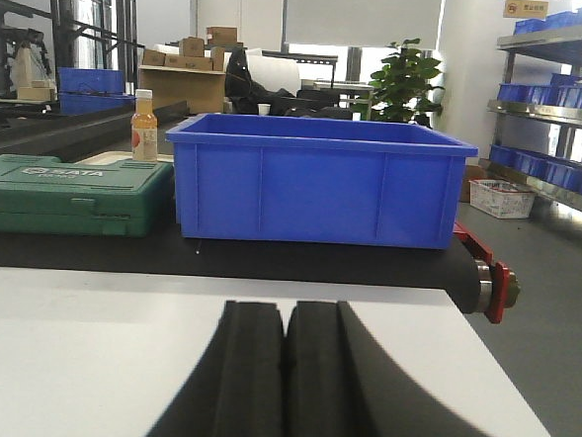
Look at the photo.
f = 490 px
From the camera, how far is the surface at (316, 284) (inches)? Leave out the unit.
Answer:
29.1
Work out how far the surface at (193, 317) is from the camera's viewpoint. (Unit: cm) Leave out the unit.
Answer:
62.5
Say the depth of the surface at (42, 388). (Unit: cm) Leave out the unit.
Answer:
47.9
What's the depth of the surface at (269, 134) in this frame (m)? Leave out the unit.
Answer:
1.052
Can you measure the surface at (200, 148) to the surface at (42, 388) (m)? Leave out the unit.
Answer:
0.385
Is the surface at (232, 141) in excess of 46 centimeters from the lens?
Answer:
Yes.
